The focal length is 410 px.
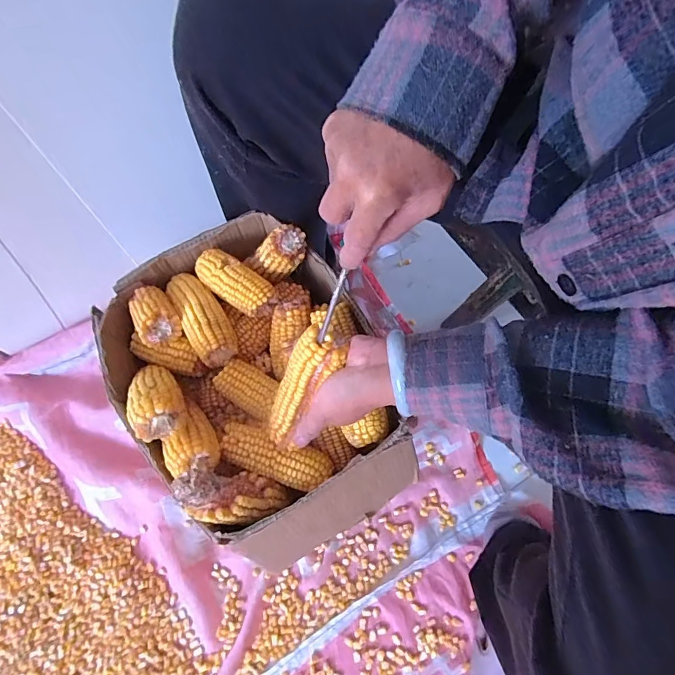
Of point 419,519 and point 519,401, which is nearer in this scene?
point 519,401

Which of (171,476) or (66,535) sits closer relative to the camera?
(171,476)

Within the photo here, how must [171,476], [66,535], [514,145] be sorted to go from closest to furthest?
[514,145] < [171,476] < [66,535]

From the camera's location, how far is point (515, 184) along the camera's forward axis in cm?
31.5

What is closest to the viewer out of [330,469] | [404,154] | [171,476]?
[404,154]

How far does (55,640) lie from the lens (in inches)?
21.51

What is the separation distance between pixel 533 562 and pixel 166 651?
48.2 centimetres

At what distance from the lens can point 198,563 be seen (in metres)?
0.589

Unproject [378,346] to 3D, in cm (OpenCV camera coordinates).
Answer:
(3.4, 0.7, 34.2)

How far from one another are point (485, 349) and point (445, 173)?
13.0cm

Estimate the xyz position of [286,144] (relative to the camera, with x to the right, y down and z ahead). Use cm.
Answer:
(-4.8, -18.4, 39.6)

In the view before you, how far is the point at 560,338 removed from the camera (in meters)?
0.283

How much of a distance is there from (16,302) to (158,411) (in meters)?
0.417

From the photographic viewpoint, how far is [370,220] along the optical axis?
0.237 metres

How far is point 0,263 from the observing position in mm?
567

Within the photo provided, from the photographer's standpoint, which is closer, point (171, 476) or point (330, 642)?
point (171, 476)

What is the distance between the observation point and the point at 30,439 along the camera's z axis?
65.3 centimetres

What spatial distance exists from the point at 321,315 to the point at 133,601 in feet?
1.581

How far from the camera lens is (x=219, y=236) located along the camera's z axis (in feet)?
1.683

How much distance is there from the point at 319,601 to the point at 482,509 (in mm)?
269

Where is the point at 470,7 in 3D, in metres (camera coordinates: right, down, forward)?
(0.064, -0.159, 0.200)

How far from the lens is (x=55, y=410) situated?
65.8cm

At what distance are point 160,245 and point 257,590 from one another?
1.833ft
